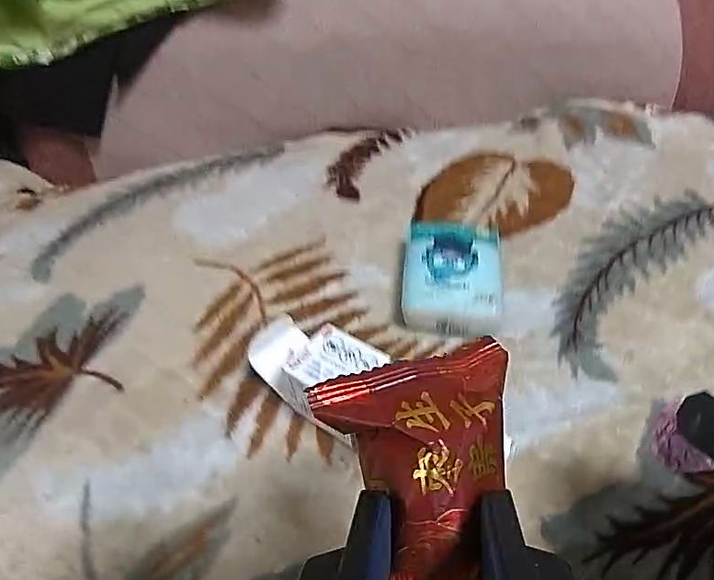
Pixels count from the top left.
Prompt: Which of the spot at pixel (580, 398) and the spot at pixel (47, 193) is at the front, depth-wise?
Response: The spot at pixel (580, 398)

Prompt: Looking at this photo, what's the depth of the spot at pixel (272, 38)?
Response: 0.469 m

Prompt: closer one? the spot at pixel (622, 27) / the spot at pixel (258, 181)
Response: The spot at pixel (258, 181)

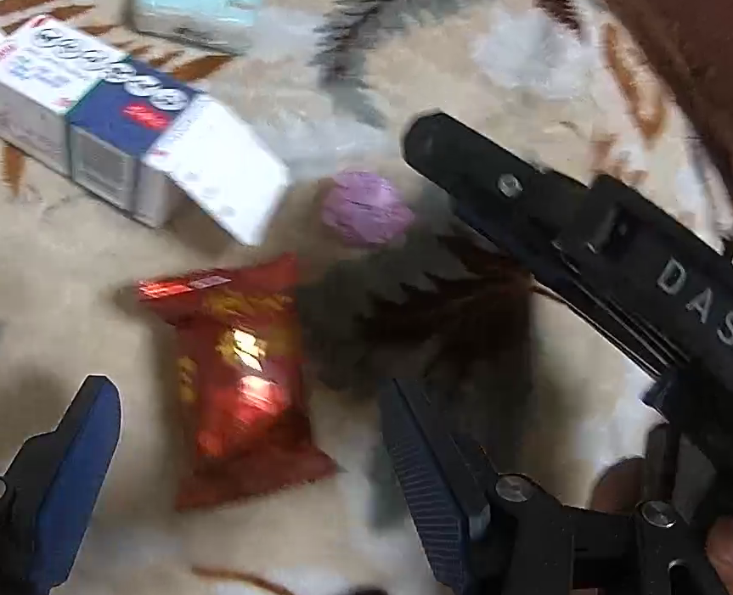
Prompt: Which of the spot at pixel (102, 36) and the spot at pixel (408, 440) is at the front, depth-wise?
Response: The spot at pixel (408, 440)

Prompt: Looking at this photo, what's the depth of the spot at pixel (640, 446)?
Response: 0.238 m

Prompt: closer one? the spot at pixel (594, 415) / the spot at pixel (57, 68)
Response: The spot at pixel (57, 68)

